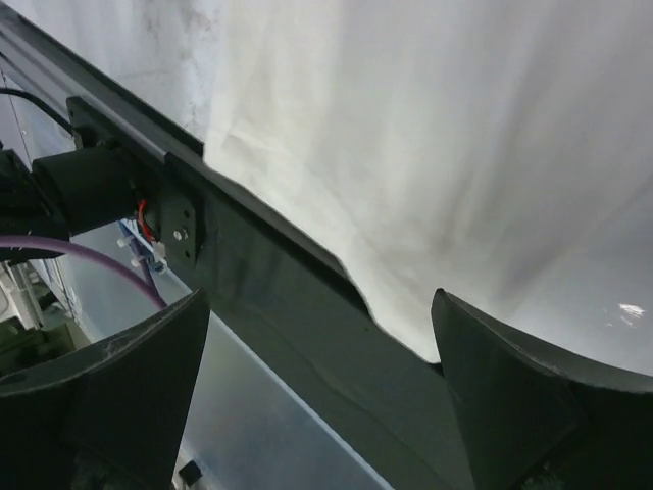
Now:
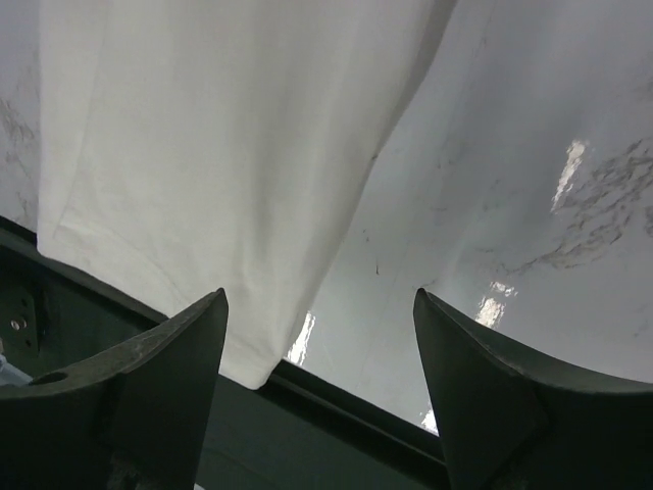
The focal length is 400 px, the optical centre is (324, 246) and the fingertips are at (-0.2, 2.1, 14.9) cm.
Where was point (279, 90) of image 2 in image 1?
out of view
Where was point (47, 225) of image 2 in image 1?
[216, 133]
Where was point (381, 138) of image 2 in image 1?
out of view
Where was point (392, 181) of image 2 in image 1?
out of view
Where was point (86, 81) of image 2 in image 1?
out of view
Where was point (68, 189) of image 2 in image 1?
[244, 91]
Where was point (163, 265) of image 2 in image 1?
[343, 196]
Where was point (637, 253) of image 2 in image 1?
out of view
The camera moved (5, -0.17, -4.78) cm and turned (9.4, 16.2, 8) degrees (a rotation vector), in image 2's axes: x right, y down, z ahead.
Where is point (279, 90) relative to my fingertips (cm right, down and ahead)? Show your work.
Match in image 1: out of view, so can't triangulate
Estimated depth ≈ 17.6 cm
Right of the camera = (x - centre x) * depth / focal length = (279 - 324) * 17.6 / 400 = -2.0 cm
Down from the camera = (y - centre y) * depth / focal length = (90 - 246) * 17.6 / 400 = -6.9 cm
Offset = (right, down, depth) - fingertips = (-2.0, -6.9, 17.6) - (-0.2, 2.1, 14.9) = (-1.8, -9.0, 2.7) cm
Would closing now pinch that exact spot? no
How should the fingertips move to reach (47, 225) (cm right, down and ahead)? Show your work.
Match in image 1: (216, 133)
Lens distortion: small, but the shift is too small to rely on once the turn is undone
Estimated depth ≈ 27.0 cm
Right of the camera ≈ -19.0 cm
Down from the camera ≈ -1.4 cm
Offset = (right, down, depth) - fingertips = (-19.0, -1.4, 27.0) - (-0.2, 2.1, 14.9) = (-18.8, -3.5, 12.1) cm
Would closing now pinch that exact spot? no
